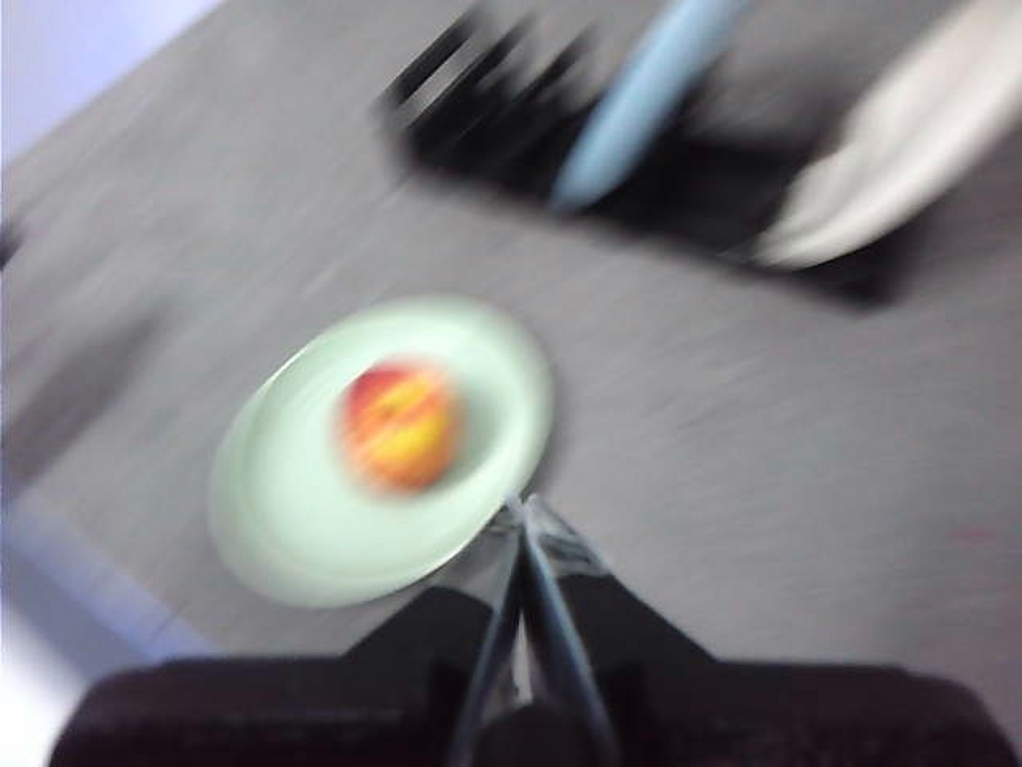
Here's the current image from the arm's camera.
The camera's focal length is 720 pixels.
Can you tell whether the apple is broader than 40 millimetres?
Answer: yes
